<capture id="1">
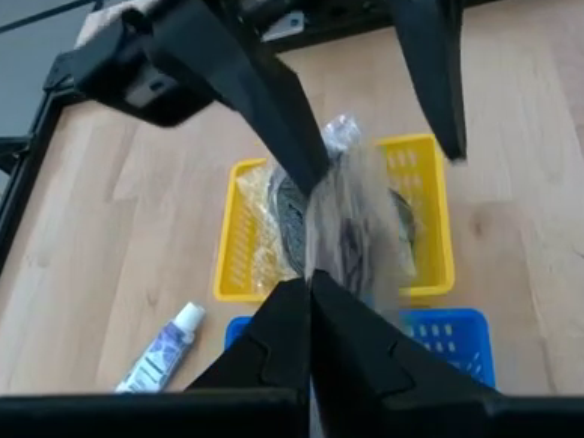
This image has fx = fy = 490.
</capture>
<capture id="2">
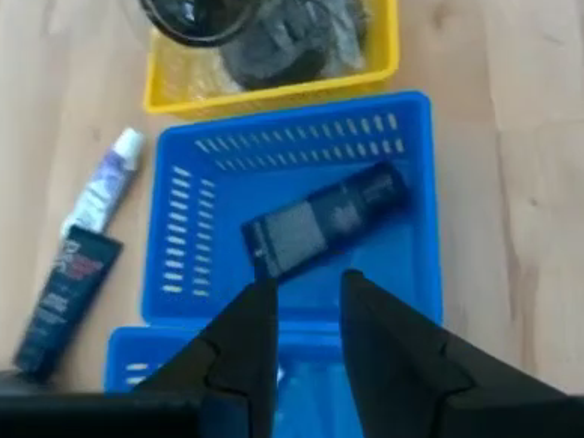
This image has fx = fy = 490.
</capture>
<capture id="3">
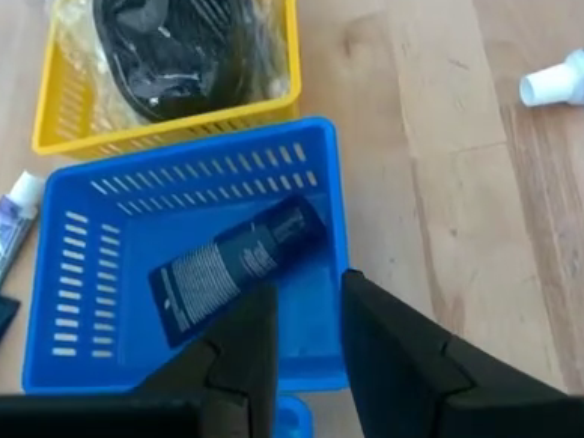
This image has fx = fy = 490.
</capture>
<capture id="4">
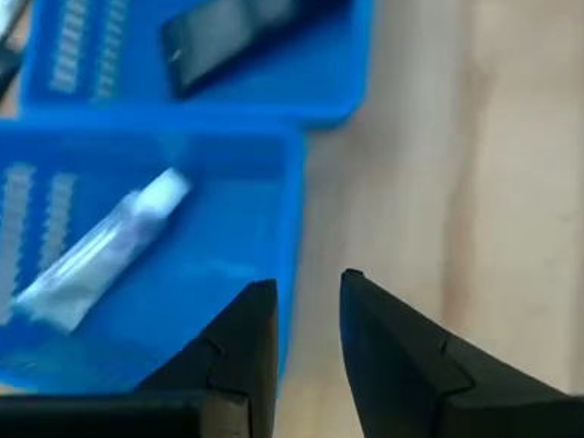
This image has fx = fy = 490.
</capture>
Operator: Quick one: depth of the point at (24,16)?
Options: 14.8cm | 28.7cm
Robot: 28.7cm
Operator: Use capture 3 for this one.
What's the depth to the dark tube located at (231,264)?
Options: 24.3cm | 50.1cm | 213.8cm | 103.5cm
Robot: 24.3cm
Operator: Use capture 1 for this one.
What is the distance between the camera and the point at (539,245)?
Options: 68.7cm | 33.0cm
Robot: 33.0cm
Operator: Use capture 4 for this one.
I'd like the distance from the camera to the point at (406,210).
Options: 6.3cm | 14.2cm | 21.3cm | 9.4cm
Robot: 21.3cm
